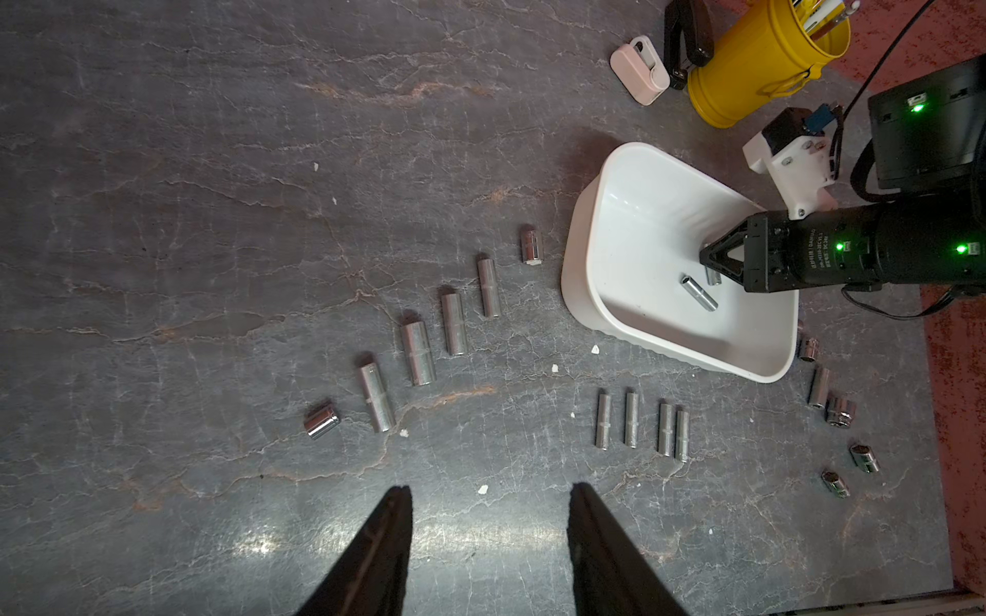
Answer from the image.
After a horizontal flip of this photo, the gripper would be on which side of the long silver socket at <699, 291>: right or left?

Right

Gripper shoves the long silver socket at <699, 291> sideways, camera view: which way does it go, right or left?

Right

